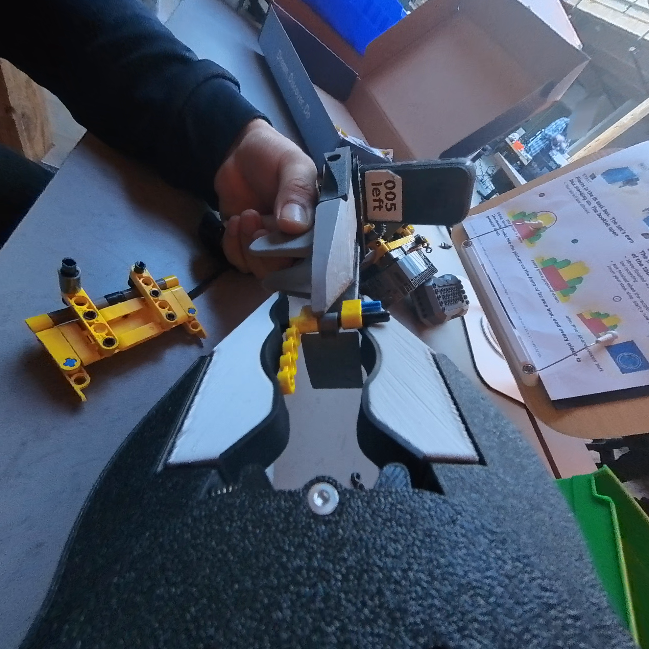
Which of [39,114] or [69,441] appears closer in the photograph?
[69,441]

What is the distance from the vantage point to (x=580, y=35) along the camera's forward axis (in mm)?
4741

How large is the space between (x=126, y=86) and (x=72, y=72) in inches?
1.51

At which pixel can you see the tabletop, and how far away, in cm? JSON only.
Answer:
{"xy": [105, 217], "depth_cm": 19.6}

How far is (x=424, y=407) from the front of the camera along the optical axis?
75 mm

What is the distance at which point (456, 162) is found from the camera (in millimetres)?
191

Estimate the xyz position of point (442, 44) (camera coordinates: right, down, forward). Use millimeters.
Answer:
(237, -561, 545)

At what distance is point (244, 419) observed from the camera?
71 millimetres

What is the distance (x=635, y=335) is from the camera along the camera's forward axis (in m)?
0.284

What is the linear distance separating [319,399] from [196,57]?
0.282 metres

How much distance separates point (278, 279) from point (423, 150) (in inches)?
20.07

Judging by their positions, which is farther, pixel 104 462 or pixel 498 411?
pixel 104 462

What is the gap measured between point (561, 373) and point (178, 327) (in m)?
0.381

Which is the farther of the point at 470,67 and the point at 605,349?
the point at 470,67

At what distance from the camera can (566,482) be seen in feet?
0.759

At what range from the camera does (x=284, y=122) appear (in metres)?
0.420

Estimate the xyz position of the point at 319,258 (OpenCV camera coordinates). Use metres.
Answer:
(-0.002, -0.029, 0.119)

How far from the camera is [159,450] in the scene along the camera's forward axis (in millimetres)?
64
